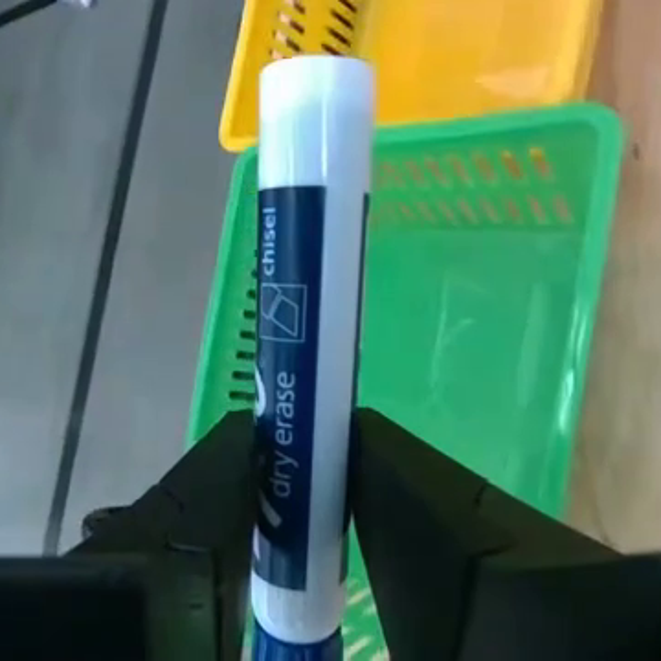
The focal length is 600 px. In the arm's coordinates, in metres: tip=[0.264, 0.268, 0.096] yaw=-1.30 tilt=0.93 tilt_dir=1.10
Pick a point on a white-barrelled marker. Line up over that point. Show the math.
White-barrelled marker: pixel (302, 331)
Where the gripper would land: (517, 450)
Gap right in the image ≈ 0.017 m (as if seen from straight overhead; perspective puts the point's pixel left of the landing spot)
Gap up in the image ≈ 0.014 m
Image right, in the arm's axes = (cos(yaw), sin(yaw)) = (cos(-1.30), sin(-1.30)) = (0.267, -0.964)
Image up, in the arm's axes = (-sin(yaw), cos(yaw)) = (0.964, 0.267)
Move = gap right × image right + gap up × image up = 0.017 × (0.267, -0.964) + 0.014 × (0.964, 0.267) = (0.018, -0.013) m
Goal = tip + move = (0.264, 0.268) + (0.018, -0.013) = (0.282, 0.255) m
Length of the move = √(0.018² + (-0.013)²) = 0.022 m
Already lined up (within 0.02 m)? 0.022 ≥ 0.02, so no
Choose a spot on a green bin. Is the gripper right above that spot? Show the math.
Green bin: pixel (467, 314)
Where the gripper would land: (517, 450)
Gap right in the image ≈ -0.011 m
Gap up in the image ≈ 0.043 m
Image right, in the arm's axes = (cos(yaw), sin(yaw)) = (cos(-1.30), sin(-1.30)) = (0.267, -0.964)
Image up, in the arm's axes = (-sin(yaw), cos(yaw)) = (0.964, 0.267)
Move = gap right × image right + gap up × image up = -0.011 × (0.267, -0.964) + 0.043 × (0.964, 0.267) = (0.039, 0.022) m
Goal = tip + move = (0.264, 0.268) + (0.039, 0.022) = (0.303, 0.290) m
Length of the move = √(0.039² + 0.022²) = 0.045 m
Lined up (within 0.02 m)? 0.045 ≥ 0.02, so no
